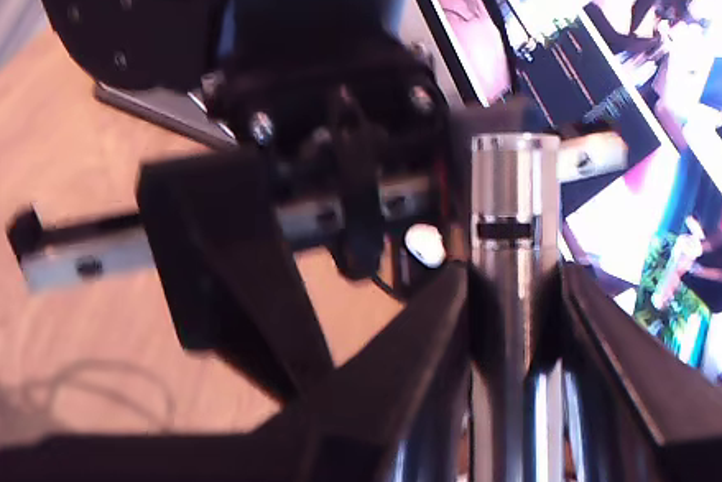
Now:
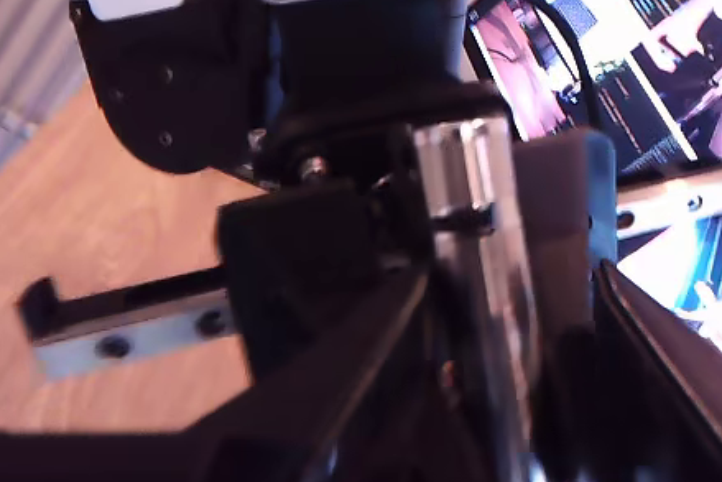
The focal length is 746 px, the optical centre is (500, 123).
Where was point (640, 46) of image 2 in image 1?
[592, 2]
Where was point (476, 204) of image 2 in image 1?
moved
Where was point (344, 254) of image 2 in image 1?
moved
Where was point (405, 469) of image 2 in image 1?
on the gripper
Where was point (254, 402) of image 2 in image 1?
on the gripper
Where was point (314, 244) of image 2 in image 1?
moved
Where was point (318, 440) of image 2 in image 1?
on the gripper
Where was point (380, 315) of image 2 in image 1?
on the gripper
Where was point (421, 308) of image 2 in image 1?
on the gripper
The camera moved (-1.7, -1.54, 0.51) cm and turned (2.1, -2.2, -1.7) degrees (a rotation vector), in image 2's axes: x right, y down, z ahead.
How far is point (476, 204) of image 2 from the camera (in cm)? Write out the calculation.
Same point in image 1: it moved, so can't triangulate
Depth ≈ 12.6 cm
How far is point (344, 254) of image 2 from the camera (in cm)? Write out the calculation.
Same point in image 1: it moved, so can't triangulate
Depth ≈ 15.0 cm
